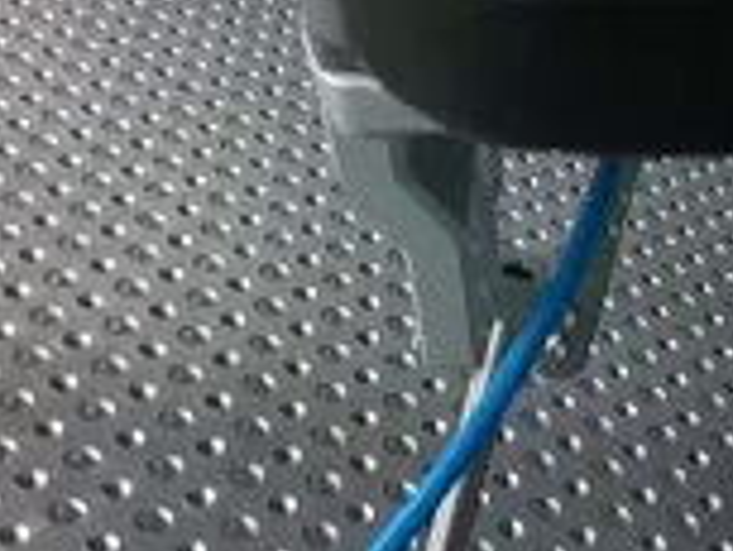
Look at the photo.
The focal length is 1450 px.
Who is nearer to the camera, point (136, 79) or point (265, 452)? point (265, 452)
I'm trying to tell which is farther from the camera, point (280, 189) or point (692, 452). point (280, 189)
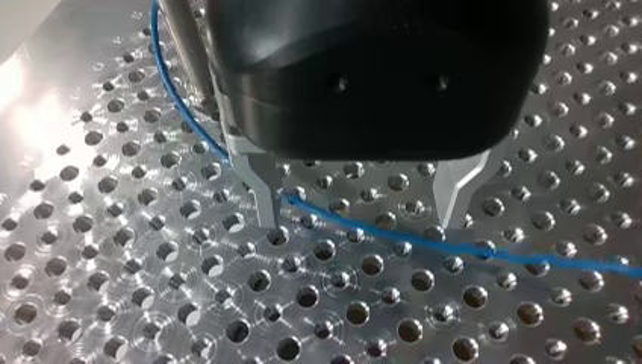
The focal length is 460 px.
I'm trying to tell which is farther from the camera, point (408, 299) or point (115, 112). point (115, 112)
